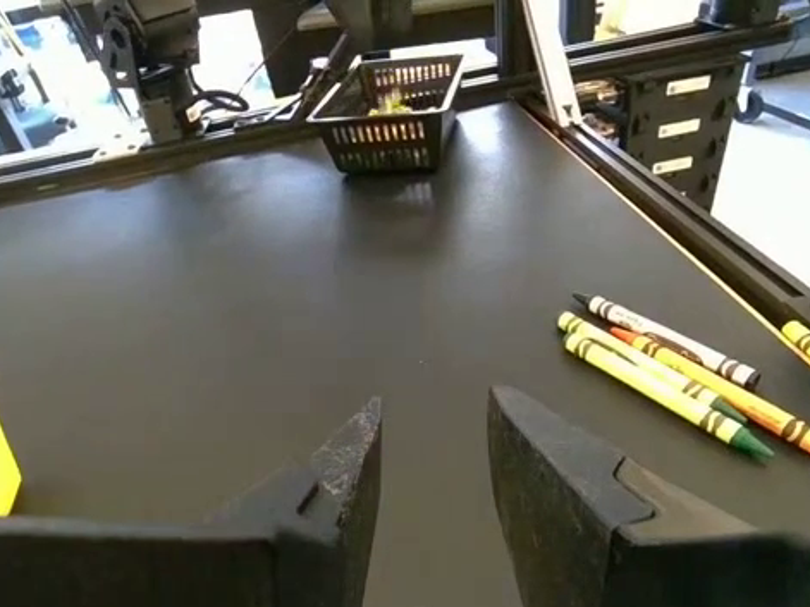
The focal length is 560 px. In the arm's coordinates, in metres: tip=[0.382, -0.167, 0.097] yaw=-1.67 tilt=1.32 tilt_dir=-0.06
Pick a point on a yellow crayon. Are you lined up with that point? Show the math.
Yellow crayon: at (767, 415)
Going straight down, the gripper lands: below the picture
Error right in the picture ~ 0.129 m
Error up in the picture ~ 0.071 m
Picture right, in the arm's axes = (cos(yaw), sin(yaw)) = (cos(-1.67), sin(-1.67)) = (-0.099, -0.995)
Picture up, in the arm's axes = (-sin(yaw), cos(yaw)) = (0.995, -0.099)
Move = error right * picture right + error up * picture up = 0.129 * (-0.099, -0.995) + 0.071 * (0.995, -0.099) = (0.058, -0.135) m
Target = tip + move = (0.382, -0.167) + (0.058, -0.135) = (0.440, -0.302) m
Distance to move = sqrt(0.058**2 + (-0.135)**2) = 0.147 m
Lined up (within 0.02 m)? 0.147 >= 0.02, so no
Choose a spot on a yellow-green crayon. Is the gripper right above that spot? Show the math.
Yellow-green crayon: at (589, 349)
Going straight down, the gripper lands: below the picture
Error right in the picture ~ 0.078 m
Error up in the picture ~ 0.121 m
Picture right, in the arm's axes = (cos(yaw), sin(yaw)) = (cos(-1.67), sin(-1.67)) = (-0.099, -0.995)
Picture up, in the arm's axes = (-sin(yaw), cos(yaw)) = (0.995, -0.099)
Move = error right * picture right + error up * picture up = 0.078 * (-0.099, -0.995) + 0.121 * (0.995, -0.099) = (0.113, -0.090) m
Target = tip + move = (0.382, -0.167) + (0.113, -0.090) = (0.495, -0.257) m
Distance to move = sqrt(0.113**2 + (-0.090)**2) = 0.144 m
Lined up (within 0.02 m)? 0.144 >= 0.02, so no
